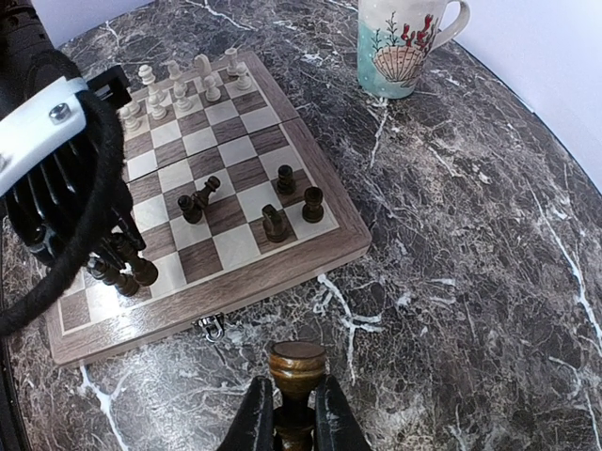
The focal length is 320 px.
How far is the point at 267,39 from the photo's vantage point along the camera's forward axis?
0.414 meters

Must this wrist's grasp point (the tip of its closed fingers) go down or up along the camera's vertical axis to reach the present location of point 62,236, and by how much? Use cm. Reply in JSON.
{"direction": "up", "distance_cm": 4.9}

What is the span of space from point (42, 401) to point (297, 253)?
28.0 cm

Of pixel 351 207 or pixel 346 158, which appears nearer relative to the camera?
pixel 351 207

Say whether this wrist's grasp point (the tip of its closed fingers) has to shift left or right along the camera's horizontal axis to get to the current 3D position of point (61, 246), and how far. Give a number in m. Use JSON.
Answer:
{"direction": "left", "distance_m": 0.059}

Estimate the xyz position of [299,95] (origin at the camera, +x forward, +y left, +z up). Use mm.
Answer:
(354, -8, 152)

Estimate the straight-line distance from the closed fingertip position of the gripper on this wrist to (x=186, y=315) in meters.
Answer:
0.152

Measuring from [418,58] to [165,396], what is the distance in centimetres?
39.5

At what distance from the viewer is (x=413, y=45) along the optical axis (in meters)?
0.273

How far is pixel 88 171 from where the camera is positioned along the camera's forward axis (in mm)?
71

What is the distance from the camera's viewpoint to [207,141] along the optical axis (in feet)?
0.964

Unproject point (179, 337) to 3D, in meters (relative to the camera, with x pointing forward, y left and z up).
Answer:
(0.240, 0.091, -0.090)

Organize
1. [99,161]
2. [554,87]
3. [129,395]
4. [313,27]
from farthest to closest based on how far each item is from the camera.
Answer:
1. [313,27]
2. [554,87]
3. [129,395]
4. [99,161]

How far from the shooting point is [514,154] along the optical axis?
311mm

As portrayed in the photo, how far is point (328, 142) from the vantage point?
32.1 cm

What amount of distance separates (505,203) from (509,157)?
0.069 meters

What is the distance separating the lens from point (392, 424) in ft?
0.671

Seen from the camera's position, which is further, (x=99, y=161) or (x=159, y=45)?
(x=159, y=45)

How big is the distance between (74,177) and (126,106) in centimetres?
30.0

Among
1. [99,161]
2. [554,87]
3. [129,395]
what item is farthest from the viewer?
[554,87]

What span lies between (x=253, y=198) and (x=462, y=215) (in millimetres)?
195

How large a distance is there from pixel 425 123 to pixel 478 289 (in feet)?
0.629

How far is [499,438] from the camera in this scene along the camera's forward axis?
18.8 cm

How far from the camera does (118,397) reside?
0.216 meters

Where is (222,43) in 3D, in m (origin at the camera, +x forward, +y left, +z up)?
(0.415, 0.103, 0.268)

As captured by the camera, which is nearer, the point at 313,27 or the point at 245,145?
the point at 245,145

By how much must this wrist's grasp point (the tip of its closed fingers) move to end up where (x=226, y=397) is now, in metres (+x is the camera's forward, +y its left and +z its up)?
(0.125, 0.051, -0.078)
